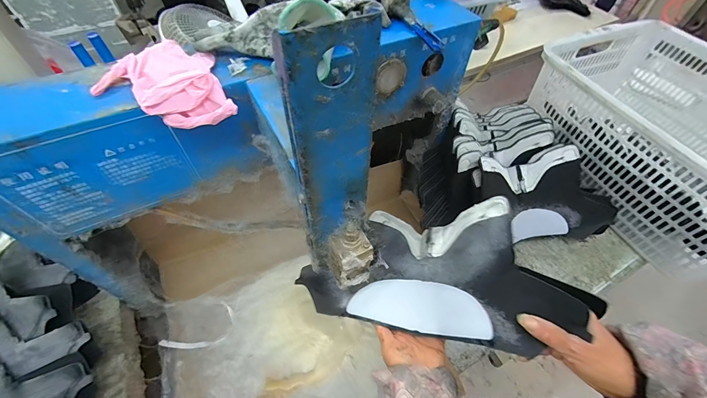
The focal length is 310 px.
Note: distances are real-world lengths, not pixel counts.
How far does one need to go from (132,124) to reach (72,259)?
24.1cm

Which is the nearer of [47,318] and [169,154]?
[169,154]

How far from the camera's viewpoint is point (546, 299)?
13.09 inches

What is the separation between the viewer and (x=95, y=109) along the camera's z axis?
32.3 centimetres

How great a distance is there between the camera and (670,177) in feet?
1.804

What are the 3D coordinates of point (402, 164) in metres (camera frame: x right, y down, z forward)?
(0.122, -0.086, 0.769)

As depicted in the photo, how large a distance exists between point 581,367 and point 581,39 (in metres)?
0.761

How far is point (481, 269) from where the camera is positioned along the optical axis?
1.291ft

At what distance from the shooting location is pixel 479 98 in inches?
39.32

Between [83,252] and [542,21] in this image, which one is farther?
[542,21]

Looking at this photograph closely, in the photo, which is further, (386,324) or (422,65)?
(422,65)

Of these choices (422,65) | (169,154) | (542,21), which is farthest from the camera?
(542,21)

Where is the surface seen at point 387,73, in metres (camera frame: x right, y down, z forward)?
(0.050, -0.184, 0.450)

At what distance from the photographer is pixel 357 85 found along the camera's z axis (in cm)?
19.6

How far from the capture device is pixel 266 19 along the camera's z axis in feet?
1.224

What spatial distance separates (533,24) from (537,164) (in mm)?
897

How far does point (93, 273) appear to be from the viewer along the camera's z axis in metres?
0.459

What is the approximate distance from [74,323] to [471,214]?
1.926ft

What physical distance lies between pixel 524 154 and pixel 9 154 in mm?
752

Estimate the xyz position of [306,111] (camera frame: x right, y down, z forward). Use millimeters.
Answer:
(-29, -55, 192)

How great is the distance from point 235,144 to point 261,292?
0.358 meters

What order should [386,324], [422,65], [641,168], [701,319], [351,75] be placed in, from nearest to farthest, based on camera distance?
[351,75]
[386,324]
[422,65]
[641,168]
[701,319]

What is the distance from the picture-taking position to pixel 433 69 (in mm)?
503
